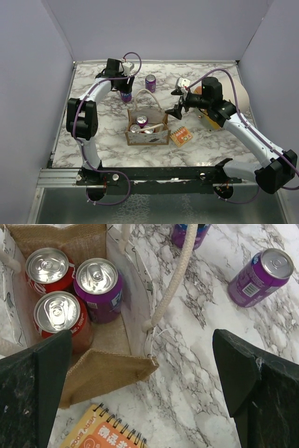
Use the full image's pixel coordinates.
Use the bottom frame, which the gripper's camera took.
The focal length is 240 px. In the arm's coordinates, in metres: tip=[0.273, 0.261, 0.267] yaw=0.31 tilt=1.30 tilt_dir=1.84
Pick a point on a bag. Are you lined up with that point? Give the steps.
Bag: at (80, 237)
Going straight down, the gripper lands at: (128, 368)
Gap right in the image ≈ -0.070 m
Gap up in the image ≈ 0.166 m
Image right, in the arm's axes = (cos(yaw), sin(yaw)) = (cos(0.31), sin(0.31)) = (0.952, 0.305)
Image up, in the arm's axes = (-sin(yaw), cos(yaw)) = (-0.305, 0.952)
Move = gap right * image right + gap up * image up = -0.070 * (0.952, 0.305) + 0.166 * (-0.305, 0.952) = (-0.117, 0.137) m
Goal = tip + move = (0.273, 0.261) + (-0.117, 0.137) = (0.156, 0.398) m
Length of the move = sqrt((-0.117)^2 + 0.137^2) = 0.180 m
Lined up (within 0.02 m)? 0.180 >= 0.02, so no
